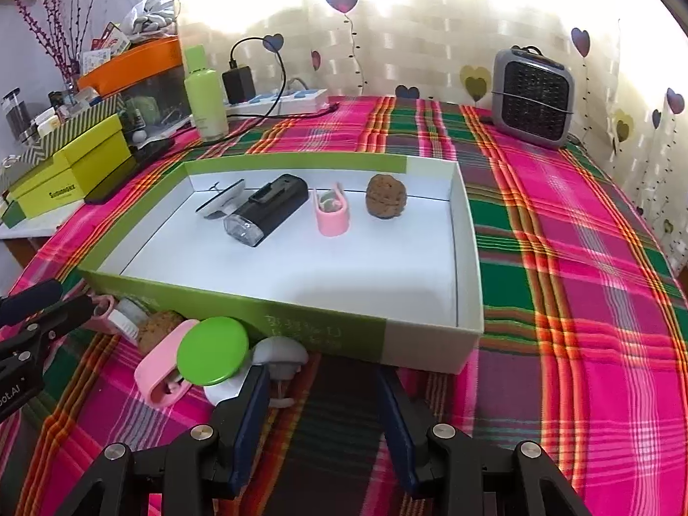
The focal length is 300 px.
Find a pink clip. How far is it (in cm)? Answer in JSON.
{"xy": [331, 207], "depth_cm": 19.5}
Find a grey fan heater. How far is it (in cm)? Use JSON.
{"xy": [532, 87], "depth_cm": 23.8}
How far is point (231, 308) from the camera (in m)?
0.129
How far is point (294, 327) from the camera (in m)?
0.127
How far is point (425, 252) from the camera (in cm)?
17.5
